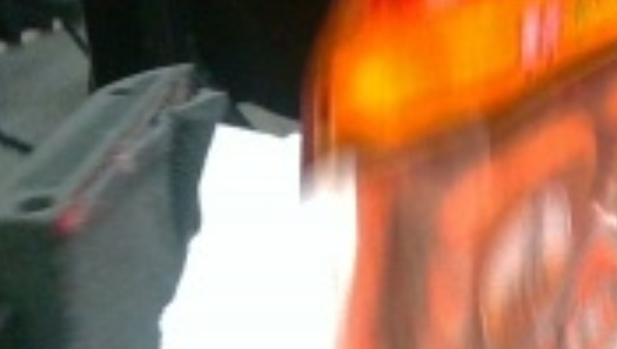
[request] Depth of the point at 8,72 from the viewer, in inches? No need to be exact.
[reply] 96 inches
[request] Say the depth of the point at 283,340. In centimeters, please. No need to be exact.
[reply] 50 centimeters
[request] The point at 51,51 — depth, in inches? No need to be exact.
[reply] 101 inches
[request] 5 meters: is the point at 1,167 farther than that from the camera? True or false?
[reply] false
